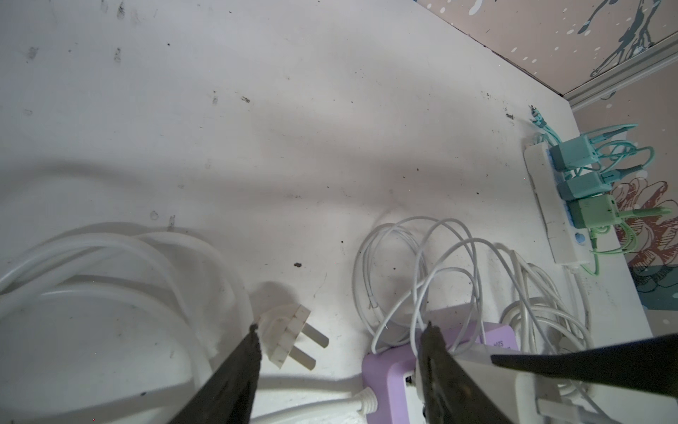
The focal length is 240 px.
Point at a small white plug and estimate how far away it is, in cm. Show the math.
Position in the image: (281, 321)
Edge pixels: (272, 308), (312, 369)
Apparent size = √((312 - 272)² + (369 - 308)²) = 73 px
True size ≈ 4.9 cm
Depth = focal length · true size / apparent size = 240 · 4.9 / 73 = 16.1 cm
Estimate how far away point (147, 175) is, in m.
0.153
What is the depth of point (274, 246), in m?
0.179
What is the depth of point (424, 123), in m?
0.307
